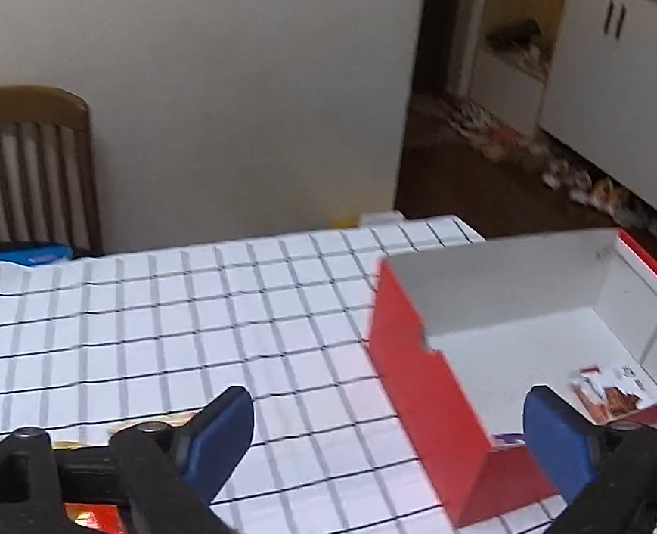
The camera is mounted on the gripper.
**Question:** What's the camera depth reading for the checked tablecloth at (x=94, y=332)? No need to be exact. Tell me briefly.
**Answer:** Around 0.53 m.

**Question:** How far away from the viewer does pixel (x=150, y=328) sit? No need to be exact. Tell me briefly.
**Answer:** Looks like 0.55 m.

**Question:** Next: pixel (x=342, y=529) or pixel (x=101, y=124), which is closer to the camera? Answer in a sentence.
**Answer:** Pixel (x=342, y=529) is closer to the camera.

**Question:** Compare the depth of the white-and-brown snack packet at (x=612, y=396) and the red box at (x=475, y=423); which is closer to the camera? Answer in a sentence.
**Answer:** The red box is the nearer one.

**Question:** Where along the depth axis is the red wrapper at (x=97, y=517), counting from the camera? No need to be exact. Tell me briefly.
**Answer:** Somewhere near 0.31 m.

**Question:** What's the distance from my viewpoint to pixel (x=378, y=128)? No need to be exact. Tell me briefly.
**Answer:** 1.44 m.

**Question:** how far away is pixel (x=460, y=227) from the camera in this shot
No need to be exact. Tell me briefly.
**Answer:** Close to 0.73 m.

